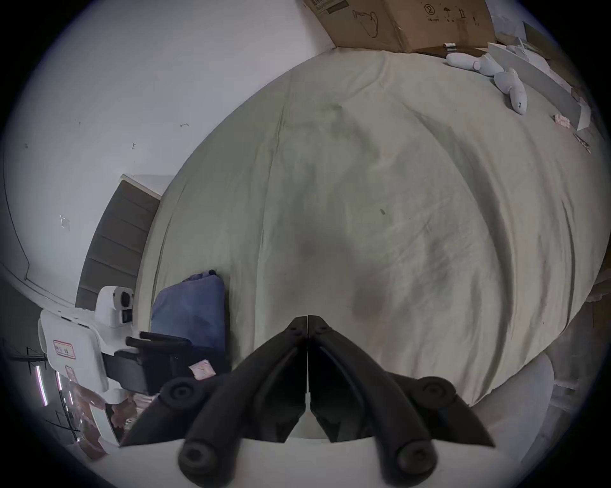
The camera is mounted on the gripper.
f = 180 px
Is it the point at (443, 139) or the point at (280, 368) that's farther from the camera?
The point at (443, 139).
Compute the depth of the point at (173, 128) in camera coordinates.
0.723 m.
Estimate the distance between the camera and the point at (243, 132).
0.437 m.
